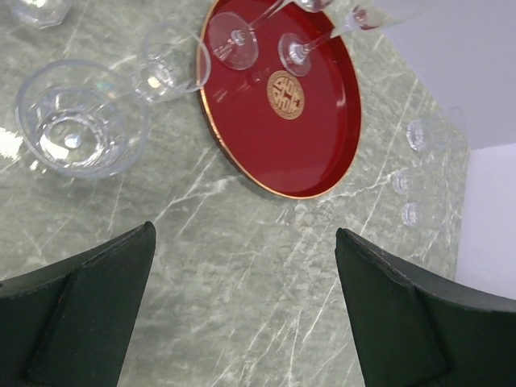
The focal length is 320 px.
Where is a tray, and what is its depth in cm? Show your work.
Position in the image: (287, 129)
Edges: (258, 59), (339, 180)
Apparent span = √((339 - 258)² + (180 - 59)²) = 146 px
Actual span ≈ 21.4 cm
Distance = focal length · actual span / apparent span = 320 · 21.4 / 146 = 46.9 cm
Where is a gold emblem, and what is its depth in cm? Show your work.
Position in the image: (285, 94)
Edges: (277, 71), (293, 118)
Apparent span = √((293 - 277)² + (118 - 71)²) = 50 px
Actual span ≈ 7.0 cm
Distance = focal length · actual span / apparent span = 320 · 7.0 / 50 = 44.8 cm
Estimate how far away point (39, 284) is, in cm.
7.8
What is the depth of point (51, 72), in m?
0.284
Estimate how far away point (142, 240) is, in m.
0.134
